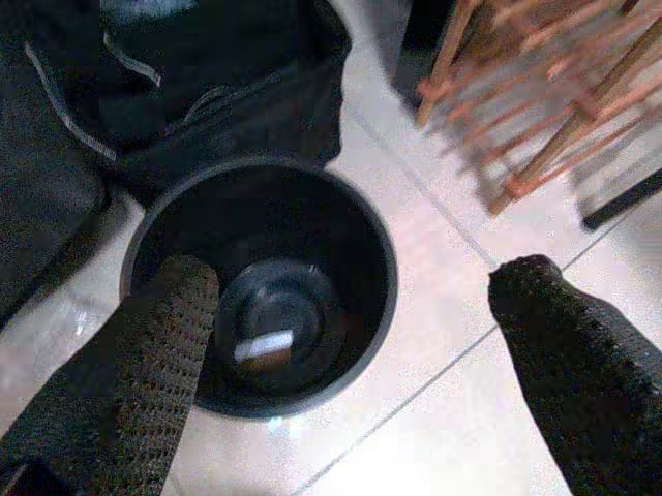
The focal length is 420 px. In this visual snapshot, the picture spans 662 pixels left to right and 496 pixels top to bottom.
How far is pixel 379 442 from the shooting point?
0.549 m

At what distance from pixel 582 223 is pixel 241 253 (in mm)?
525

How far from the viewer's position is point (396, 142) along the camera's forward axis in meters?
0.700

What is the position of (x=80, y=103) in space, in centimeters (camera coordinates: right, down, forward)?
(-24.9, -13.8, 41.4)

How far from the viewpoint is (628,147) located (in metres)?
0.694

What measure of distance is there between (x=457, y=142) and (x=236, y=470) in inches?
23.30

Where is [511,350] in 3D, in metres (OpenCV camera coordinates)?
(0.039, 0.023, 0.091)

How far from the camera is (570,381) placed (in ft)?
0.230

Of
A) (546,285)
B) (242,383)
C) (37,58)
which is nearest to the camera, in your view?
(546,285)

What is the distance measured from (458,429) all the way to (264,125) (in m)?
0.460

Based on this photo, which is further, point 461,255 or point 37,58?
point 461,255

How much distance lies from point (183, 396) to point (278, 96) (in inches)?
16.65

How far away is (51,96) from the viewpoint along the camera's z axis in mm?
384

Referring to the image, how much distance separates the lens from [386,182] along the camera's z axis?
26.70 inches

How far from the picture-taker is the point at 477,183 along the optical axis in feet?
2.227

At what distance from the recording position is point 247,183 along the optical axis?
0.438 metres

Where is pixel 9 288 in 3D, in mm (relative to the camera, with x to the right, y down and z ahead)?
(-398, 56, 517)

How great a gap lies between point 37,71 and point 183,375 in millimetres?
459

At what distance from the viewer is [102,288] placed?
0.570 metres

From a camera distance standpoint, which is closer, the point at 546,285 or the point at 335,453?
the point at 546,285

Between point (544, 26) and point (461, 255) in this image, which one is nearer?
point (544, 26)

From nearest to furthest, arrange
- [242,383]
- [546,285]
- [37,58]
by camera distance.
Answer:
1. [546,285]
2. [37,58]
3. [242,383]

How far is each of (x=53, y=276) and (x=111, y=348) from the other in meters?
0.618
